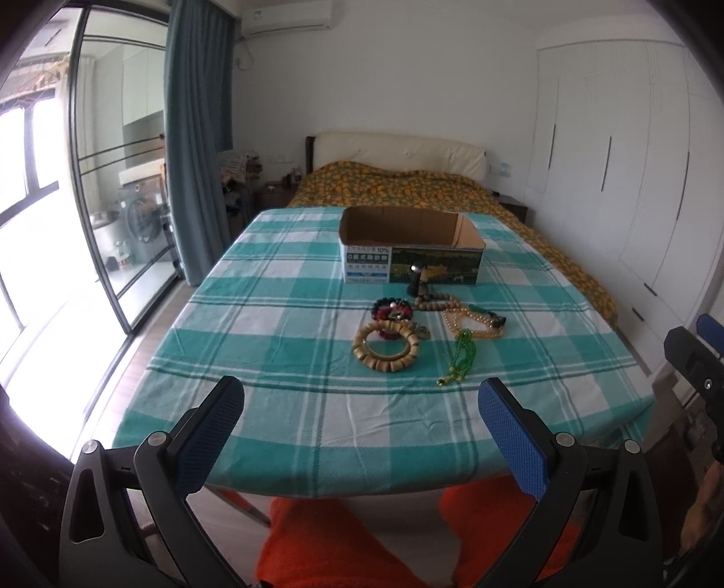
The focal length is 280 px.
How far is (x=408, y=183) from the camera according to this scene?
7.358ft

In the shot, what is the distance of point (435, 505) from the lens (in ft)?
2.488

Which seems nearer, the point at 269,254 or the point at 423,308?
the point at 423,308

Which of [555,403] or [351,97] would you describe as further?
[351,97]

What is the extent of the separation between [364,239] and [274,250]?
0.228 meters

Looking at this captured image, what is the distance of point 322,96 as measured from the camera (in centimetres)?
211.8

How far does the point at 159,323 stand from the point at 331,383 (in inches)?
71.43

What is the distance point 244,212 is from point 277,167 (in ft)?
2.024

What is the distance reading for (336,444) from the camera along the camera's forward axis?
277 millimetres

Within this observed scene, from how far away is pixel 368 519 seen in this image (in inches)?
28.47

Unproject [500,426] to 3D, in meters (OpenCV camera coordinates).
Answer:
(0.052, 0.047, 0.087)

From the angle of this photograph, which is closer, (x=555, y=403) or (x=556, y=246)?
(x=555, y=403)

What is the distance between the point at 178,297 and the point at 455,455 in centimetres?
216.1

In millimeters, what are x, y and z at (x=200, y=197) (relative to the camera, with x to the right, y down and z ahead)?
(-1122, -721, 1645)

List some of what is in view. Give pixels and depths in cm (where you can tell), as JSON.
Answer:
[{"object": "green bead strand", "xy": [461, 357]}, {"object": "teal plaid tablecloth", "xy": [281, 343], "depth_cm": 40.5}, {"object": "open cardboard box", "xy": [409, 249], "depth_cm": 50.4}, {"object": "wooden bead bracelet", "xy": [386, 347]}, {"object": "dark red bracelet", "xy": [392, 310]}, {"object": "pale bead necklace", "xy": [473, 324]}]

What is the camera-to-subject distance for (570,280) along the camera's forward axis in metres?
1.162

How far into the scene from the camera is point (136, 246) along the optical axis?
81.02 inches

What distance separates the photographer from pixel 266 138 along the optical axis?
7.686ft
